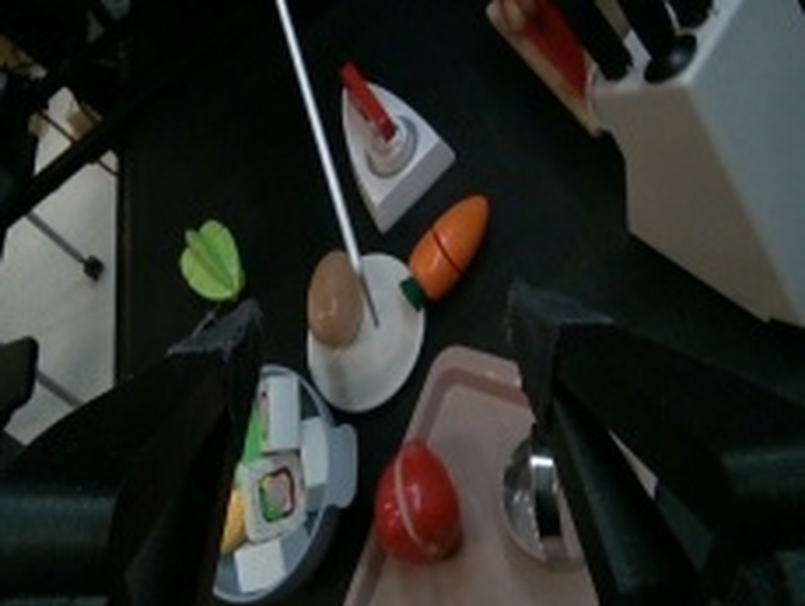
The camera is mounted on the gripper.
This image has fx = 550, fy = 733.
Query: Is the tomato at (418, 506) narrow enough for the fingers, given they open to 2.4 centimetres?
Result: no
Query: Is the carrot down or up from the tomato at (418, 506), going by the image?
Result: up
